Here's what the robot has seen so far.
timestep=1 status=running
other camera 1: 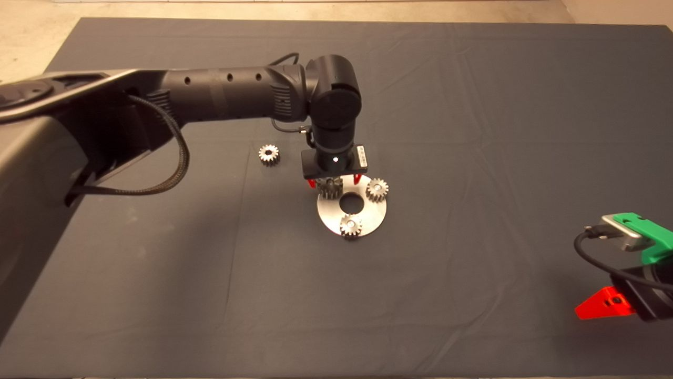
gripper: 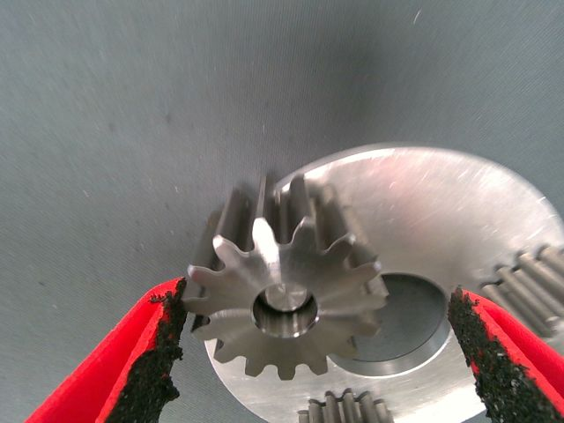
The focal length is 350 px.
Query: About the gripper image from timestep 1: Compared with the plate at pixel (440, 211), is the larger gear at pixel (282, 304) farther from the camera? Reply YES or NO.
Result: NO
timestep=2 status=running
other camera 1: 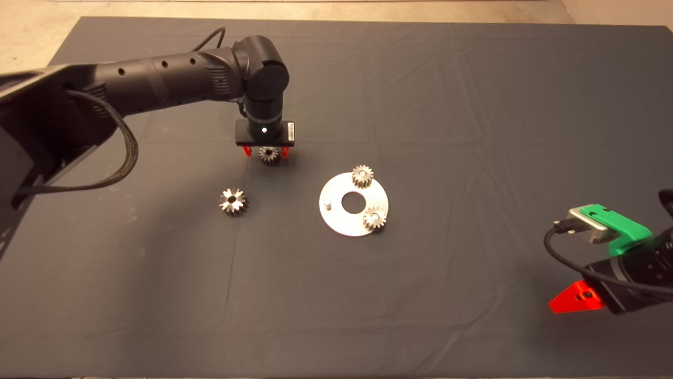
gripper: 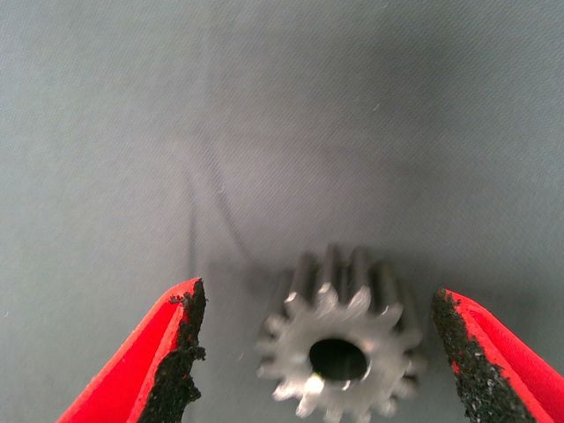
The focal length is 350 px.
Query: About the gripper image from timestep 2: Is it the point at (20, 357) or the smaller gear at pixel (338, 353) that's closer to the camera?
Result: It's the smaller gear at pixel (338, 353).
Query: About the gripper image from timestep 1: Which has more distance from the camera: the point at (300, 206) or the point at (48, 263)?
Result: The point at (48, 263), by depth.
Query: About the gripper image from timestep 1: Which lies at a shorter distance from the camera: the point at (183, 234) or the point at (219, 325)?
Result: That's the point at (219, 325).
